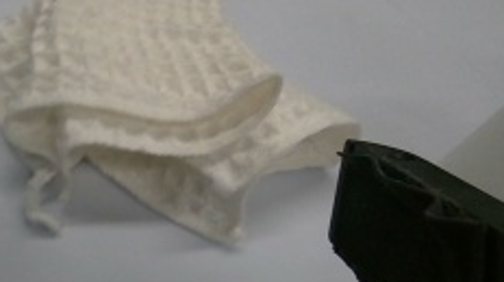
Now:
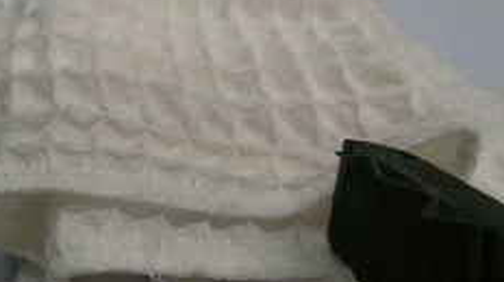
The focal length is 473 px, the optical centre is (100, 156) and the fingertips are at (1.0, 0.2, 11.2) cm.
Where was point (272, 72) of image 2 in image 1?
[181, 64]
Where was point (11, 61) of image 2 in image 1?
[31, 47]
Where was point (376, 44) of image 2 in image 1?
[237, 54]
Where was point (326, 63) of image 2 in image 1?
[211, 63]
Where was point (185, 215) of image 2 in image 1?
[134, 123]
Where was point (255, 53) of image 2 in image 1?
[172, 55]
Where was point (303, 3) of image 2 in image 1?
[200, 34]
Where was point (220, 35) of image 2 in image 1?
[152, 46]
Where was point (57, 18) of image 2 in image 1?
[59, 25]
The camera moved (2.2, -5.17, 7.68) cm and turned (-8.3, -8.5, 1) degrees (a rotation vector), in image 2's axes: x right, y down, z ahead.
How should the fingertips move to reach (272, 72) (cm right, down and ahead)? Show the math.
In image 1: (181, 64)
Lens distortion: small
Without the rotation = (181, 64) rotated by (8.3, 8.5, -1) degrees = (258, -17)
Shift in y = -17 - 72 = -89 px
Pixels from centre = -17 - 156 = -173 px
Depth = (focal length * move down - pixels from centre * move ahead) / shift = (473 * (-5.17) - (-173) * 7.68) / (-89) = (-2445.41 - (-1328.64)) / (-89) = -1116.77 / (-89) = 12.5 cm
Right of the camera = (x - centre x) * depth / focal length = (272 - 100) * 12.5 / 473 = 4.5 cm
Down from the camera = (y - centre y) * depth / focal length = (72 - 156) * 12.5 / 473 = -2.2 cm
Offset = (right, down, depth) - fingertips = (4.5, -2.2, 12.5) - (1.0, 0.2, 11.2) = (3.5, -2.4, 1.3) cm
If I closed now, would that point be between the fingertips? no
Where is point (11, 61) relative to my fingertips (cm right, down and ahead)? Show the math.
In image 1: (31, 47)
Lens distortion: small
Without the rotation = (31, 47) rotated by (8.3, 8.5, -1) degrees = (98, -26)
Shift in x = 98 - 11 = 87 px
Pixels from centre = 98 - 100 = -2 px
Depth = (focal length * move right - pixels from centre * move ahead) / shift = (473 * 2.2 - (-2) * 7.68) / 87 = (1040.6 - (-15.36)) / 87 = 1055.96 / 87 = 12.1 cm
Right of the camera = (x - centre x) * depth / focal length = (11 - 100) * 12.1 / 473 = -2.3 cm
Down from the camera = (y - centre y) * depth / focal length = (61 - 156) * 12.1 / 473 = -2.4 cm
Offset = (right, down, depth) - fingertips = (-2.3, -2.4, 12.1) - (1.0, 0.2, 11.2) = (-3.3, -2.6, 0.9) cm
If I closed now, would that point be between the fingertips? no
